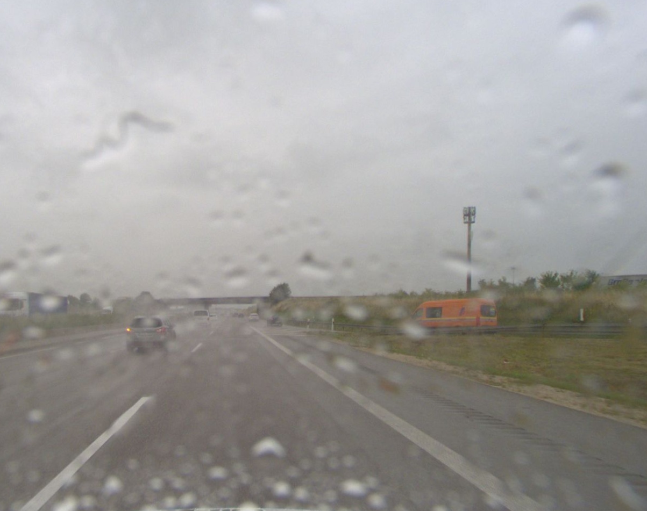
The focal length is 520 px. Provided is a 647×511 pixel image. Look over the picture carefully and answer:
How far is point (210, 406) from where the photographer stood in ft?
27.1

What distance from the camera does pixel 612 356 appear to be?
17.9 m

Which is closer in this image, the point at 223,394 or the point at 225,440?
the point at 225,440

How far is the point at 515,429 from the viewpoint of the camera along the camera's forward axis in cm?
707

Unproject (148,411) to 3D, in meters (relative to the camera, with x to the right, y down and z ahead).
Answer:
(-2.77, 2.43, 7.68)

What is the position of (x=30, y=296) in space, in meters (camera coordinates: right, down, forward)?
(-30.97, 4.01, 50.10)

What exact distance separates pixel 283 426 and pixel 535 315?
3985cm

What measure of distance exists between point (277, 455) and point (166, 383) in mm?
6382

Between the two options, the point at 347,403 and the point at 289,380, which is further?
the point at 289,380

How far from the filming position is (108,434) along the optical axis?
606 cm

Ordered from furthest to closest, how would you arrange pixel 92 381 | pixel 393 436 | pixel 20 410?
1. pixel 92 381
2. pixel 20 410
3. pixel 393 436

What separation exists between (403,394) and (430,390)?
76cm

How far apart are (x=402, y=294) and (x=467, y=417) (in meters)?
66.9

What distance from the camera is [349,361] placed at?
16173 millimetres

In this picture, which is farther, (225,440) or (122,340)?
(122,340)

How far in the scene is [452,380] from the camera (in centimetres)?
1205

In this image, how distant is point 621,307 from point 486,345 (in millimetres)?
25363

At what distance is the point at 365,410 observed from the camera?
8.13 metres

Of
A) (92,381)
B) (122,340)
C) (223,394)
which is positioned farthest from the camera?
(122,340)

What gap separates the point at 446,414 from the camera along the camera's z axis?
8001mm

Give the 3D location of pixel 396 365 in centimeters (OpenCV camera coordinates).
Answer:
(188, 306, 1501)

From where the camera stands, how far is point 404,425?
23.5 feet

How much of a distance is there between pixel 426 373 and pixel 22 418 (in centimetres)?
920
